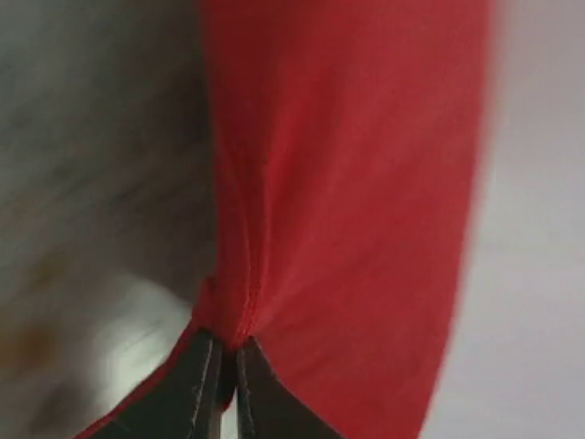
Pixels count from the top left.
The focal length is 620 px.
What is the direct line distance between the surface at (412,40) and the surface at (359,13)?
1.2 inches

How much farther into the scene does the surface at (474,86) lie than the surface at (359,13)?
2.1 inches

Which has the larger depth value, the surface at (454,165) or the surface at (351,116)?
the surface at (454,165)

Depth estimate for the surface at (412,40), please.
9.3 inches

